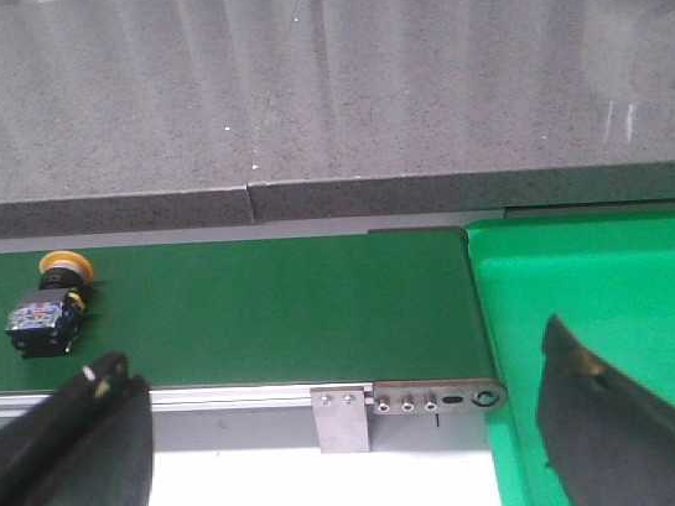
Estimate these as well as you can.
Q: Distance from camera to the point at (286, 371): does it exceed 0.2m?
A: yes
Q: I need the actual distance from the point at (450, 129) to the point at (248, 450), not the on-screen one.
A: ~0.334m
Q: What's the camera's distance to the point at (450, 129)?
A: ~0.571m
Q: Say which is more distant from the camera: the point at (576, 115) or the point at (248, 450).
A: the point at (576, 115)
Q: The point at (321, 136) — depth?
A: ~0.582m
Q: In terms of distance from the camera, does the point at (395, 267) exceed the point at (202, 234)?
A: no
